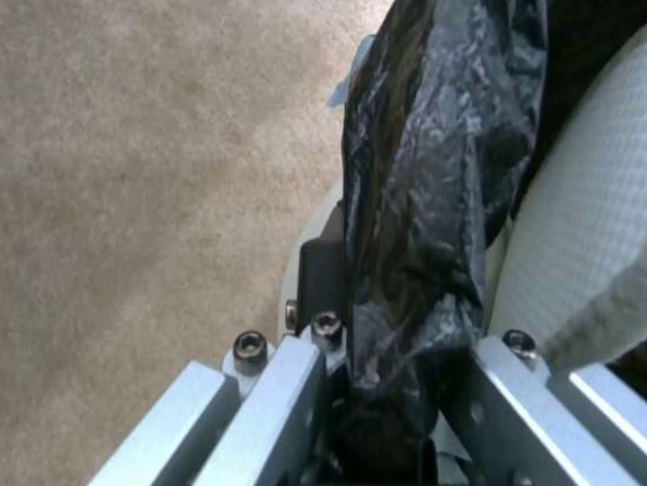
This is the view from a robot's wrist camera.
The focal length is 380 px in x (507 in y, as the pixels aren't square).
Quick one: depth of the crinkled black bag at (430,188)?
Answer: about 8.3 centimeters
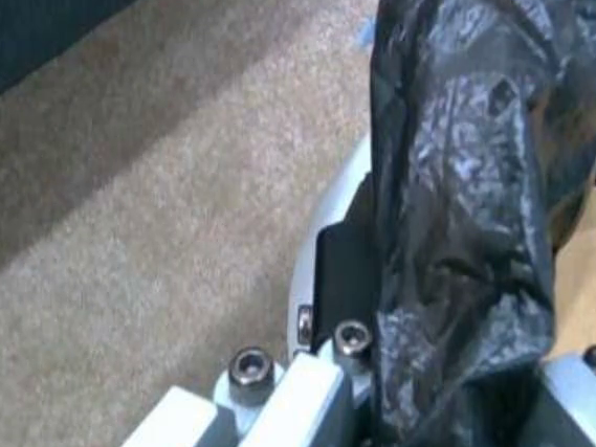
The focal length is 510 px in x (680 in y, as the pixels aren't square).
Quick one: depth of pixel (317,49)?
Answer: about 56.2 centimeters
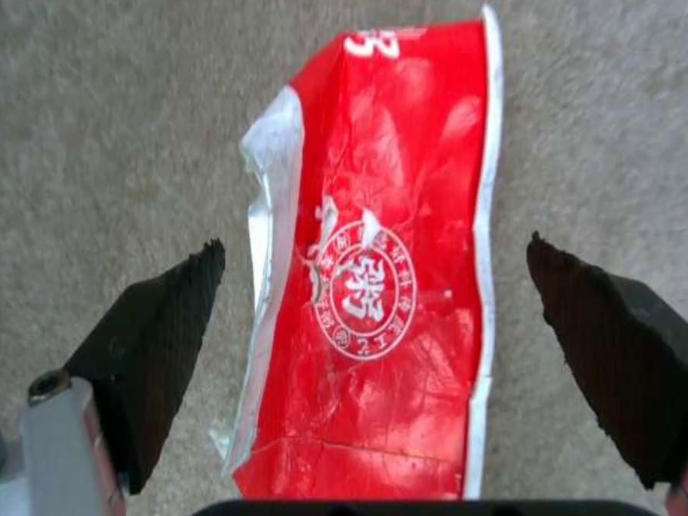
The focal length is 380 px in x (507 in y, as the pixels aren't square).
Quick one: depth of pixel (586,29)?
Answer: about 13.8 centimeters
